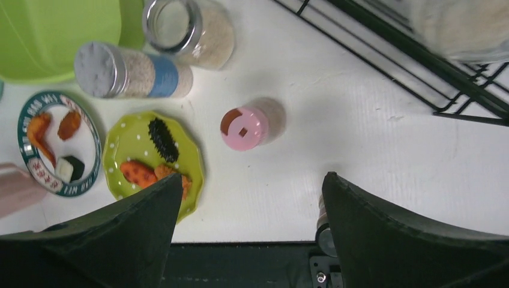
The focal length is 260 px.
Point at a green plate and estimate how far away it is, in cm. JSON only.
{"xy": [129, 145], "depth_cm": 44.2}
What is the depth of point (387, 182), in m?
0.347
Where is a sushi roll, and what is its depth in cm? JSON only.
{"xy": [69, 169], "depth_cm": 46.3}
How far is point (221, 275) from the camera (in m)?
0.449
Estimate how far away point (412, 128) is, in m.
0.327
